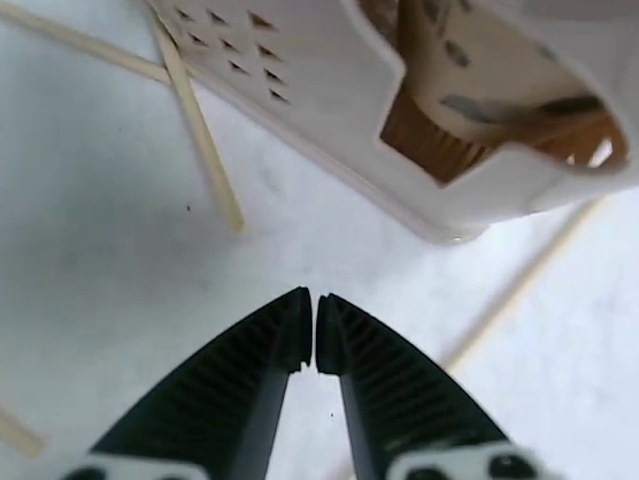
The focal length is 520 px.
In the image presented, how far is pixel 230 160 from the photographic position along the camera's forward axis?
200 millimetres

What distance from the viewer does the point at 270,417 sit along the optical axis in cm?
10.6

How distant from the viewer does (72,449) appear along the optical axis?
0.187m

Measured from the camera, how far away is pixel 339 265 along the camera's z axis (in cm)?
19.5

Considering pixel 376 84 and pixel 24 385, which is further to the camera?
pixel 24 385

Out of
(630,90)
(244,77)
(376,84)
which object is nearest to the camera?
(630,90)

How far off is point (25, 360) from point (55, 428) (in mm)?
26

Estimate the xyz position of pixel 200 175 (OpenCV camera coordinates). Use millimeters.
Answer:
(-45, -24, 199)

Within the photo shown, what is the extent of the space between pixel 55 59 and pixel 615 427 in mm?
253

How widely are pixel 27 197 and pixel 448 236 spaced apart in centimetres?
15.7

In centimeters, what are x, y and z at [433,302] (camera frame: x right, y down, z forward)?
(4.3, 2.3, 19.3)

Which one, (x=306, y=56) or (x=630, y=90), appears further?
(x=306, y=56)

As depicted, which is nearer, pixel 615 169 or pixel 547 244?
pixel 615 169

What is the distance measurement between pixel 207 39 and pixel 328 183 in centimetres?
6.7

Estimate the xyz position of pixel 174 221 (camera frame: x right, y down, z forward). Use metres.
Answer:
(-0.054, -0.007, 0.197)

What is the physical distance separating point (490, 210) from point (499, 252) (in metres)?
0.069

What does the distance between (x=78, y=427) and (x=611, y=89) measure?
194 millimetres

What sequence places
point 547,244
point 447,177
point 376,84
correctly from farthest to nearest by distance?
point 547,244 → point 447,177 → point 376,84

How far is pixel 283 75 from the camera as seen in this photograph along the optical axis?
0.141 m

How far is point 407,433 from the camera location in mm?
87

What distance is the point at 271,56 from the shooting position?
0.134 m

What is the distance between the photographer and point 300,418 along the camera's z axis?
18.8 cm

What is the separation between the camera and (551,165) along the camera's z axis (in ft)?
0.289
